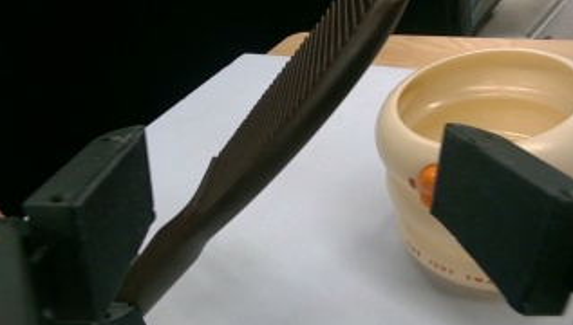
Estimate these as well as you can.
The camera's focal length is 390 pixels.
Estimate depth: the point at x=170, y=157.
Answer: The depth of the point at x=170, y=157 is 43.2 centimetres.
Guess how far the point at x=286, y=58 is from the lens.
Answer: Measured from the camera, the point at x=286, y=58 is 52.6 centimetres away.
Which is the more faraway one, the point at x=449, y=13 or the point at x=102, y=204?
Answer: Of the two, the point at x=449, y=13 and the point at x=102, y=204, the farther is the point at x=449, y=13.
Which is further into the scene, the point at x=85, y=174 or the point at x=176, y=62?
Answer: Of the point at x=85, y=174 and the point at x=176, y=62, the one sitting further away is the point at x=176, y=62.
How far into the scene is the point at x=349, y=306, counting from the camera?
Answer: The z-distance from the camera to the point at x=349, y=306 is 23.8 centimetres.
The point at x=102, y=204 to the point at x=176, y=62, how far?
Answer: The point at x=102, y=204 and the point at x=176, y=62 are 124.5 centimetres apart.
